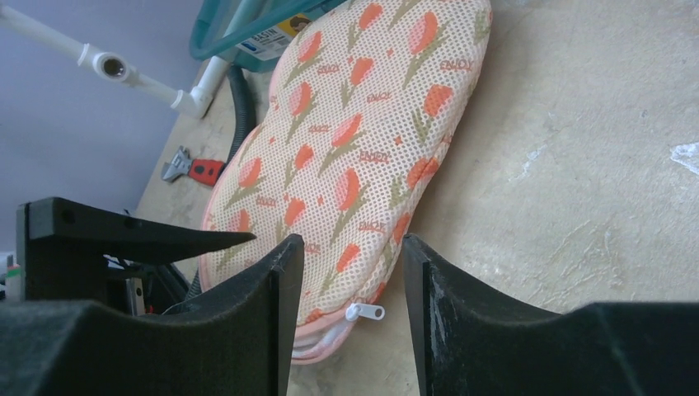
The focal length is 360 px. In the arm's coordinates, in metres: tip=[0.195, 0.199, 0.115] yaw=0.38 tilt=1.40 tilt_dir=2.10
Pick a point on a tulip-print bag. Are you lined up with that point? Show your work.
Tulip-print bag: pixel (330, 169)
Where the gripper would land if lowered vertically: (466, 284)
Error right in the image ≈ -0.067 m
Error up in the image ≈ 0.084 m
Image right, in the arm's axes = (cos(yaw), sin(yaw)) = (cos(0.38), sin(0.38)) = (0.929, 0.371)
Image up, in the arm's axes = (-sin(yaw), cos(yaw)) = (-0.371, 0.929)
Move = error right × image right + error up × image up = -0.067 × (0.929, 0.371) + 0.084 × (-0.371, 0.929) = (-0.093, 0.053) m
New position = tip + move = (0.195, 0.199) + (-0.093, 0.053) = (0.102, 0.252) m
Distance to move = √((-0.093)² + 0.053²) = 0.107 m
Lined up (within 0.02 m)? 0.107 ≥ 0.02, so no
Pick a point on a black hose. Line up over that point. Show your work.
Black hose: pixel (243, 102)
Where the gripper would land if lowered vertically: (466, 284)
Error right in the image ≈ -0.258 m
Error up in the image ≈ 0.271 m
Image right, in the arm's axes = (cos(yaw), sin(yaw)) = (cos(0.38), sin(0.38)) = (0.929, 0.371)
Image up, in the arm's axes = (-sin(yaw), cos(yaw)) = (-0.371, 0.929)
Move = error right × image right + error up × image up = -0.258 × (0.929, 0.371) + 0.271 × (-0.371, 0.929) = (-0.340, 0.156) m
New position = tip + move = (0.195, 0.199) + (-0.340, 0.156) = (-0.145, 0.355) m
Distance to move = √((-0.340)² + 0.156²) = 0.374 m
Lined up before the move (within 0.02 m)? 0.374 ≥ 0.02, so no
